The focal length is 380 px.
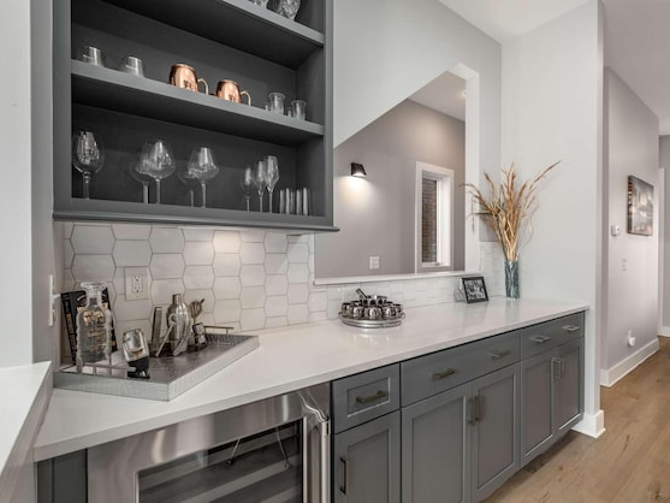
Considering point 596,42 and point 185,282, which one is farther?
point 596,42

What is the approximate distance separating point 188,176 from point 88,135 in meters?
0.33

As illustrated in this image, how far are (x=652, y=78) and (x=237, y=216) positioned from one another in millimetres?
4489

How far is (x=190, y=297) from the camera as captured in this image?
5.04 feet

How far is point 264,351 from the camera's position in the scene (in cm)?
138

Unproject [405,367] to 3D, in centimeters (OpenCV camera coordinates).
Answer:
(26, 42, 138)

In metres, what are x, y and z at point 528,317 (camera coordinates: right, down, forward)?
(1.05, 0.35, 2.05)

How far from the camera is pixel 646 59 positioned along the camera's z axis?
3378 millimetres

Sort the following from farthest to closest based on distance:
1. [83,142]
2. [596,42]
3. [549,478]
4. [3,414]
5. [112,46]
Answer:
1. [596,42]
2. [549,478]
3. [112,46]
4. [83,142]
5. [3,414]

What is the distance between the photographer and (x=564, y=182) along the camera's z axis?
8.74 ft

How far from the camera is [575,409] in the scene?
2427 mm

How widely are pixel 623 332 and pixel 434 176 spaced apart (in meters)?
2.55

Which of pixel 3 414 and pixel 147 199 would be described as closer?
pixel 3 414

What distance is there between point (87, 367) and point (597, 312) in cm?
282

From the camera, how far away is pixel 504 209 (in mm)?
2854

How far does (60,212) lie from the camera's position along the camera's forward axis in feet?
3.32

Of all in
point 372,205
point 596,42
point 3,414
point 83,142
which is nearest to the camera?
point 3,414

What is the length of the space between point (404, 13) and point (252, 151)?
1468 mm

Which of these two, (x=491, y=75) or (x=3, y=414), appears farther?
(x=491, y=75)

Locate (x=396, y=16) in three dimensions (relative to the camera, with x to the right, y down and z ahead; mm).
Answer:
(376, -1435, 2328)

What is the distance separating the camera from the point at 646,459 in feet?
7.39

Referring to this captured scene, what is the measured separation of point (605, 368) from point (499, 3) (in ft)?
10.4

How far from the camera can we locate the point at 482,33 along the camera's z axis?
9.42 feet
